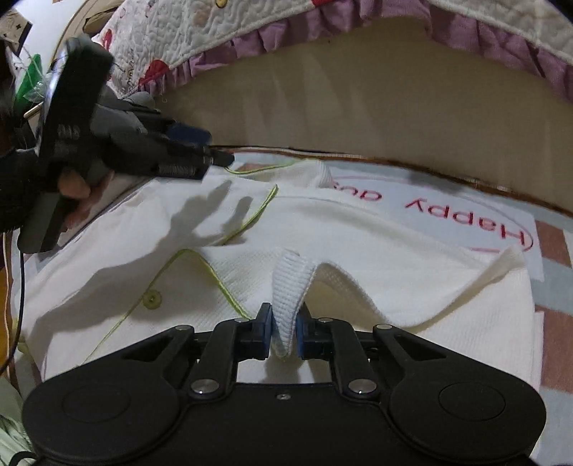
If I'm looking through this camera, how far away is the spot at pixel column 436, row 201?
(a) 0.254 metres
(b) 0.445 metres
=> a
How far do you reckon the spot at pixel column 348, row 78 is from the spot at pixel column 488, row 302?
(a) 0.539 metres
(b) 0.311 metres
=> b
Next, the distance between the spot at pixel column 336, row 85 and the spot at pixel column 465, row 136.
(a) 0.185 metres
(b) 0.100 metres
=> a
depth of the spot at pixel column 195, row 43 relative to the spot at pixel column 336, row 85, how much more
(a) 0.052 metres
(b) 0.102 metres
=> a
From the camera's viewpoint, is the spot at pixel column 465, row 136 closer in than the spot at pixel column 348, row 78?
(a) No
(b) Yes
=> b
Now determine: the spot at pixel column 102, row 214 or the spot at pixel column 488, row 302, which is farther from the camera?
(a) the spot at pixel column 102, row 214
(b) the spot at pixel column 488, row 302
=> a
